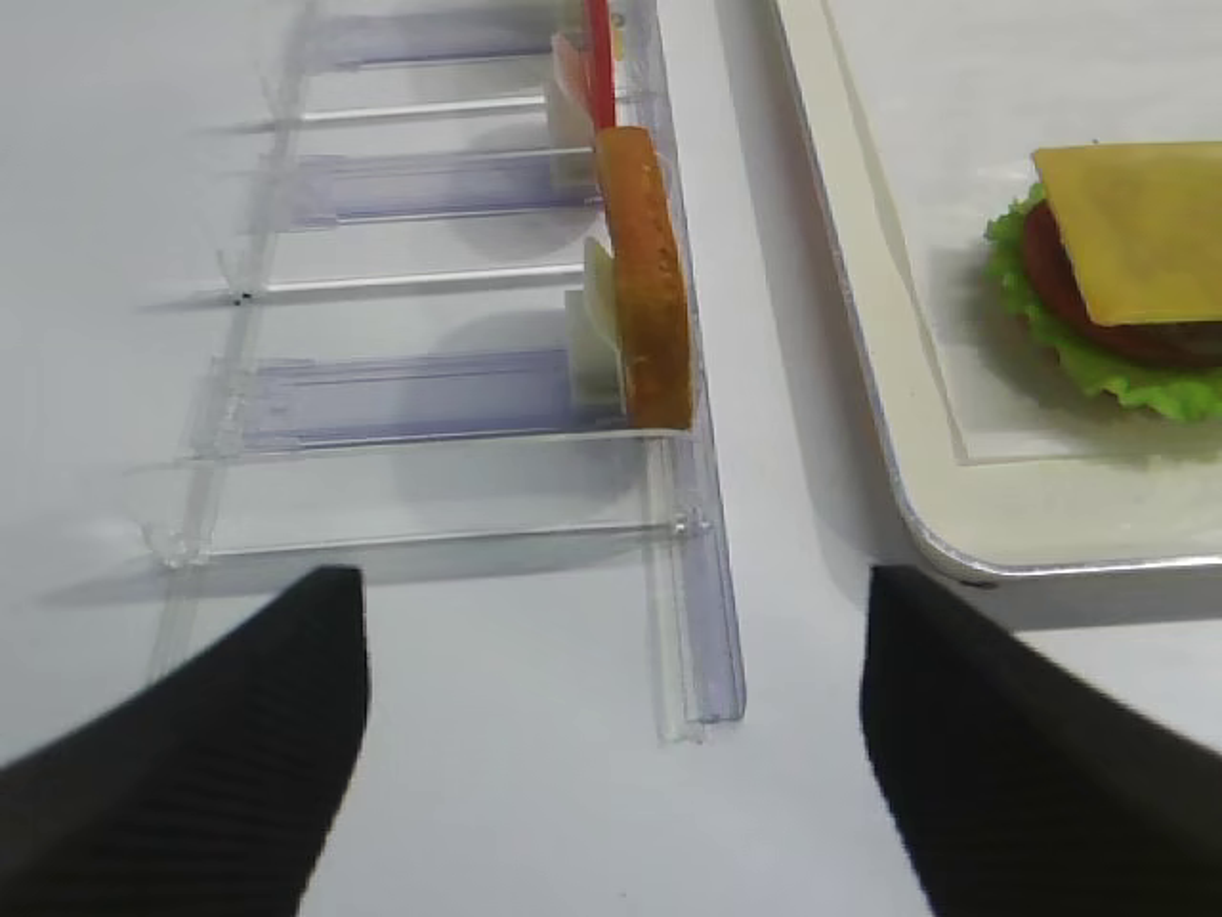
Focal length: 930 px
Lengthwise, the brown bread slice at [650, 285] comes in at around 9.5 cm.
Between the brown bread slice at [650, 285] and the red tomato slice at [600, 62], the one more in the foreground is the brown bread slice.
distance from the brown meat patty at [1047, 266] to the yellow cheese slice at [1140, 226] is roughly 3.0 cm
